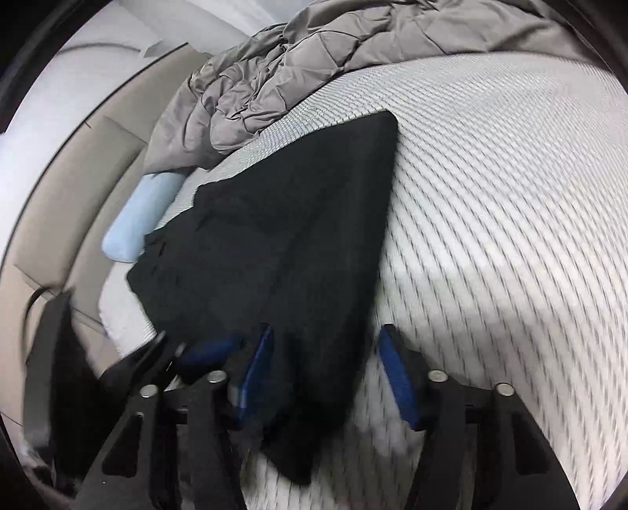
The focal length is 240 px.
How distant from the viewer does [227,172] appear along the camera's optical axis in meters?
0.505

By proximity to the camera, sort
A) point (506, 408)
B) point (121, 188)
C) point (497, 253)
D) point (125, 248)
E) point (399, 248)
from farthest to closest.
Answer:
point (121, 188) > point (125, 248) > point (399, 248) > point (497, 253) > point (506, 408)

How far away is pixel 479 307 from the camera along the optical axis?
0.117 metres

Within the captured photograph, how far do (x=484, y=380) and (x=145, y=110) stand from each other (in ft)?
6.065

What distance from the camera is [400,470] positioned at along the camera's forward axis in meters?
0.093

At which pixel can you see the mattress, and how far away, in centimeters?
(510, 196), 13.2 centimeters

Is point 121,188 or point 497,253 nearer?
point 497,253

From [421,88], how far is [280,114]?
37.7cm

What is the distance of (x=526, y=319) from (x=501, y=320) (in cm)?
1.6

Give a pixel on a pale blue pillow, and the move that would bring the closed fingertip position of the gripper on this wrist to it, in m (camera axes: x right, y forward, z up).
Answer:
(137, 220), offset (-0.704, 0.601, 0.234)

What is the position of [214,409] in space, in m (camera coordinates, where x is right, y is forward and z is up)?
(-0.033, 0.063, -0.043)

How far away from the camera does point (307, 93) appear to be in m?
0.488

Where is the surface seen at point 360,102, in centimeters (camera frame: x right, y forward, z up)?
(6.3, 32.4, 27.4)

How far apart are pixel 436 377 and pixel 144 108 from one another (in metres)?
1.831

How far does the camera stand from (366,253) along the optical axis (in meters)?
0.170

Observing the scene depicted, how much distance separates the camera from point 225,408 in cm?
6.7

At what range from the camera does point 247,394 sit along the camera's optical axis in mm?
74

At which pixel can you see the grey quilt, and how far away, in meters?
[294, 71], 0.458 meters

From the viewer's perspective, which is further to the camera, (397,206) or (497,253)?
(397,206)

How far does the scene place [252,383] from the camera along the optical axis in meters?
0.081
